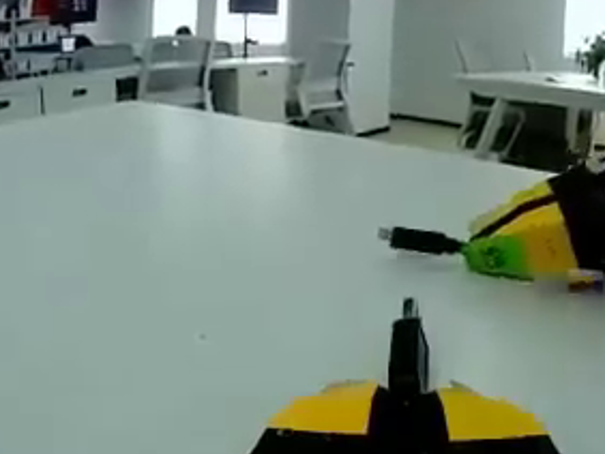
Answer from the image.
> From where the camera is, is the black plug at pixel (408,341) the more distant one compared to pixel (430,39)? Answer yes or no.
No
